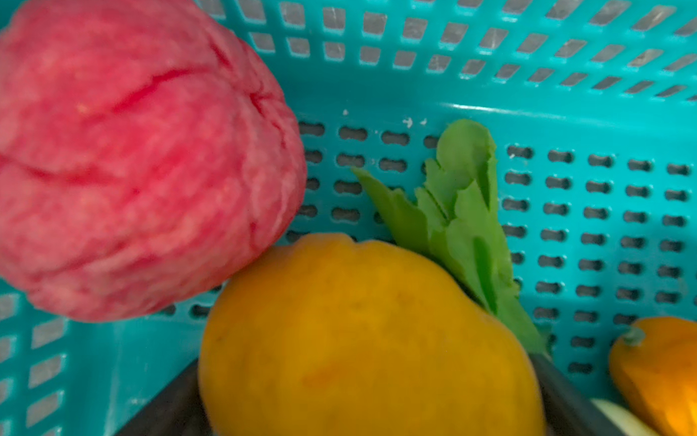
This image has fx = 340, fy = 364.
The camera sees the green leaf at (464,202) at a depth of 0.106 m.
In the real scene, the green leaf at (464,202) and the spot at pixel (600,52) are separated by 0.056 m, point to point.
The distance between the lens and the spot at pixel (403,89) is 0.109 m.
The spot at pixel (81,405) lies at a distance from the pink fruit at (119,145) of about 0.105 m.
Of the two, the spot at pixel (322,118) and the pink fruit at (119,145), the farther is the spot at pixel (322,118).
